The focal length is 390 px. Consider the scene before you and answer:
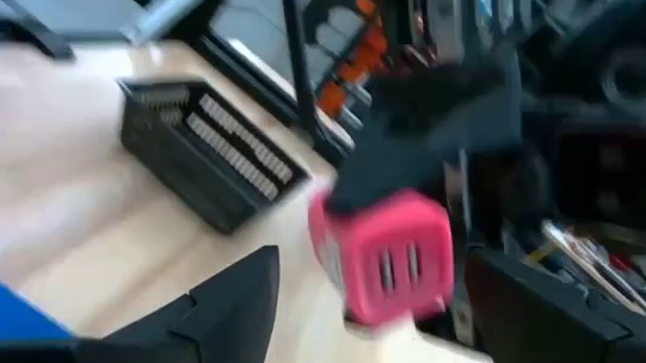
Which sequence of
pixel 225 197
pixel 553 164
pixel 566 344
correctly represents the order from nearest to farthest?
1. pixel 566 344
2. pixel 553 164
3. pixel 225 197

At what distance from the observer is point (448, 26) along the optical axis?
0.511 feet

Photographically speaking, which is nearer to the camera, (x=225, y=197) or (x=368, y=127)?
(x=368, y=127)

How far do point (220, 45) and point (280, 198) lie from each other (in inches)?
14.84

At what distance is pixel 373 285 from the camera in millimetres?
101

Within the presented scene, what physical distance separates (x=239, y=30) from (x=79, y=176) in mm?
3285

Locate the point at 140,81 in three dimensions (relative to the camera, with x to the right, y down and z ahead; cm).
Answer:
(-15.0, -8.2, 32.2)

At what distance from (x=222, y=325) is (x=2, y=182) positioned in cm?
25.4

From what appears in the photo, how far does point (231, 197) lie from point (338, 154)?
299mm

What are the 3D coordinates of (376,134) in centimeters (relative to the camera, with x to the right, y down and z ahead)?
(1.8, -1.5, 12.7)

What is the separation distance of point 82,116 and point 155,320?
328 millimetres

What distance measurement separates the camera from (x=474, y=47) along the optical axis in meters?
0.153

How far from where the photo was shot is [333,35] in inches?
99.62

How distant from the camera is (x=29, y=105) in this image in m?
0.302

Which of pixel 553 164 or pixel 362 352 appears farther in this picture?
pixel 362 352

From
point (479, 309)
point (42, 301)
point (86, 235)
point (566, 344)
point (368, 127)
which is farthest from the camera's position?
point (86, 235)

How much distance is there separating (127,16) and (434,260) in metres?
0.557

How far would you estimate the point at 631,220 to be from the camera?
0.458 ft

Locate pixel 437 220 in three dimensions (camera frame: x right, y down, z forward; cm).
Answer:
(3.0, 1.0, 10.1)

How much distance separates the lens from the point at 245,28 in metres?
3.423

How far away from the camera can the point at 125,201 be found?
11.46 inches

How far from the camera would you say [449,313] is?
0.194 meters

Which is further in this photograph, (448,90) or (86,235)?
(86,235)
